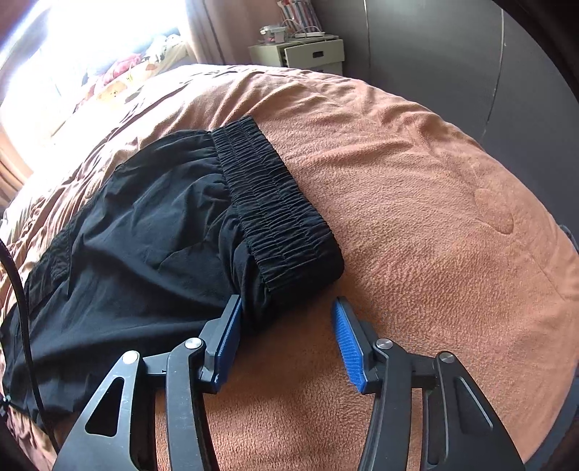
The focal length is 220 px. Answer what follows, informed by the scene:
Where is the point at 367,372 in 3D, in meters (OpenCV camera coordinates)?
(0.027, 0.043, 0.067)

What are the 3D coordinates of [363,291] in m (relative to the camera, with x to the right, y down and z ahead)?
(0.049, 0.029, 0.145)

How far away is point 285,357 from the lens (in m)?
0.131

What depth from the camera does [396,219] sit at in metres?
0.170

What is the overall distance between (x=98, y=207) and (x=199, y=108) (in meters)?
0.200

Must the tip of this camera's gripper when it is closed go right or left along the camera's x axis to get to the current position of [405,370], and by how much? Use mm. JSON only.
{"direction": "right", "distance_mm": 37}

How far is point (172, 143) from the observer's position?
8.58 inches

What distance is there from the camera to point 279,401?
0.116 meters

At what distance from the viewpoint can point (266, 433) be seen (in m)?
0.106

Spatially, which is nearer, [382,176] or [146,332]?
[146,332]

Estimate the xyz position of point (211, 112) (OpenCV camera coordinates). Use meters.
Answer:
(-0.109, -0.191, 0.278)

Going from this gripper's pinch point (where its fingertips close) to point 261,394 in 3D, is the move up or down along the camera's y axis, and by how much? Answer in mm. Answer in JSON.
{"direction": "down", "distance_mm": 53}

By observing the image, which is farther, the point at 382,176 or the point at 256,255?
the point at 382,176

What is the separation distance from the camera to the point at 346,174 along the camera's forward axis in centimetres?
20.0

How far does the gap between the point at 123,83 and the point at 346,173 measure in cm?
160.1

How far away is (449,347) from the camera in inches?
4.41

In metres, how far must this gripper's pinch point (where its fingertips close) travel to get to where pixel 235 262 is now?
0.043

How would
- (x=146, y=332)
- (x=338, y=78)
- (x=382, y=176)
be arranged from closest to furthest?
1. (x=146, y=332)
2. (x=382, y=176)
3. (x=338, y=78)

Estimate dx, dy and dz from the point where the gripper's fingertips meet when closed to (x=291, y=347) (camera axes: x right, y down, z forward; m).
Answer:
(0.001, 0.026, 0.005)

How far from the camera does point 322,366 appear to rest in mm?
124

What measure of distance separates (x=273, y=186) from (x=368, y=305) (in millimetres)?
103

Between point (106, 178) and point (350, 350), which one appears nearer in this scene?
point (350, 350)

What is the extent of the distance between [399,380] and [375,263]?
104 mm

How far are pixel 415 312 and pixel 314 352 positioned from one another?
0.232 ft

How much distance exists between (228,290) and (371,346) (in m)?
0.093

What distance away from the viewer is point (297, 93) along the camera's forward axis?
0.285 meters

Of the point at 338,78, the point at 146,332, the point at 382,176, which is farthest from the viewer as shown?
the point at 338,78
